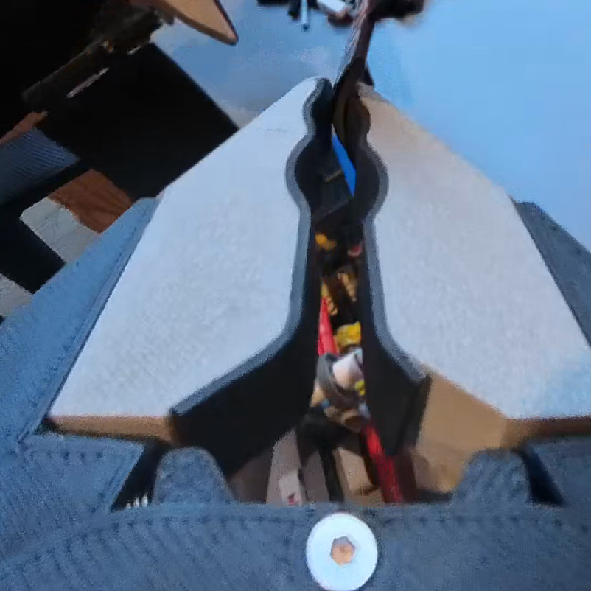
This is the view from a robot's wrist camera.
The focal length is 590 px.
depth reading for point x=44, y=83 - 22.4 centimeters
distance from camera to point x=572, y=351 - 7.4 centimeters
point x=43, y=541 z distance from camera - 6.3 centimeters
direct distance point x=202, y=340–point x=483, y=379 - 3.4 centimeters
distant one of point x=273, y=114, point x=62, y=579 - point x=273, y=114
